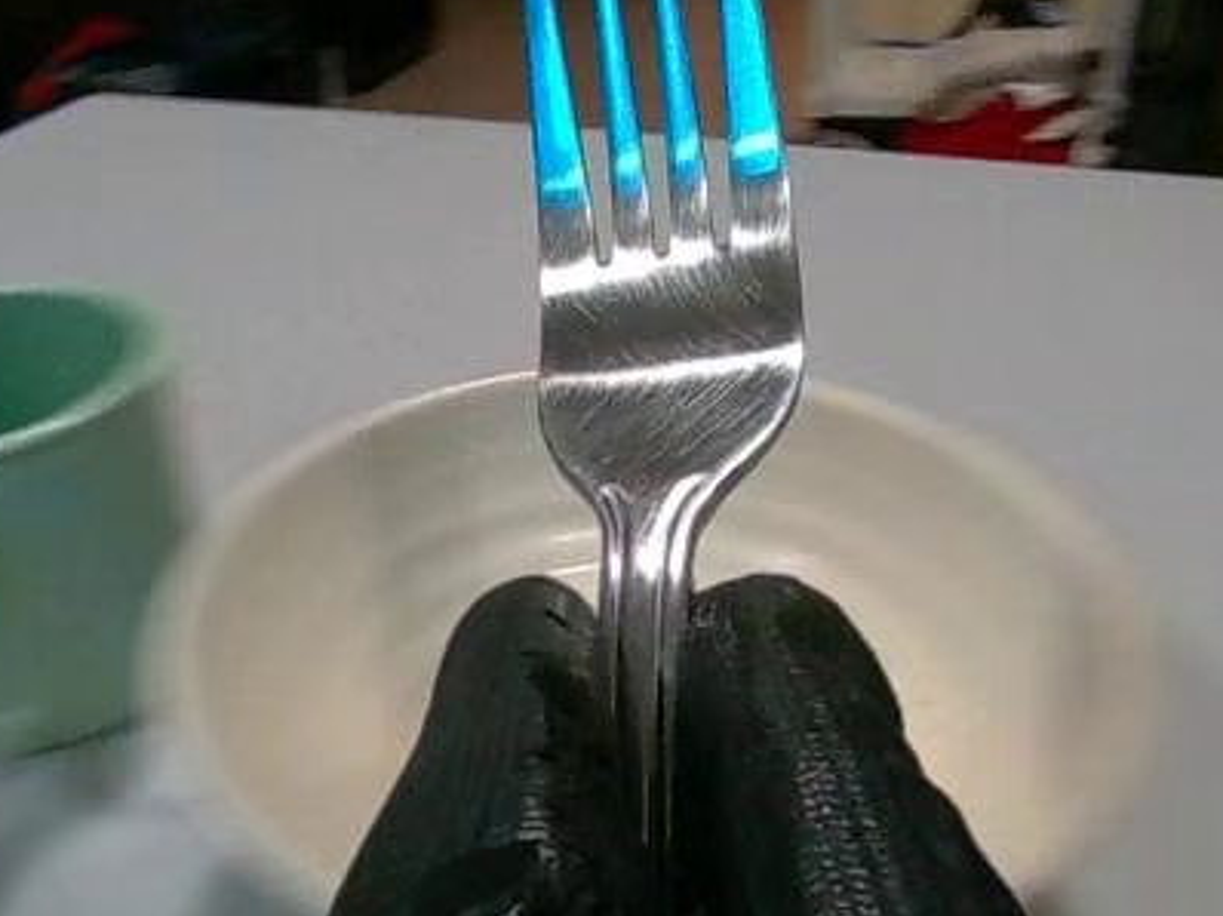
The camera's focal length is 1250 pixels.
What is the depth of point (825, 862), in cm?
6.4
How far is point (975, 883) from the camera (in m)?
0.064
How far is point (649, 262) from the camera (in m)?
0.120
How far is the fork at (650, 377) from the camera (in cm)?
11.8
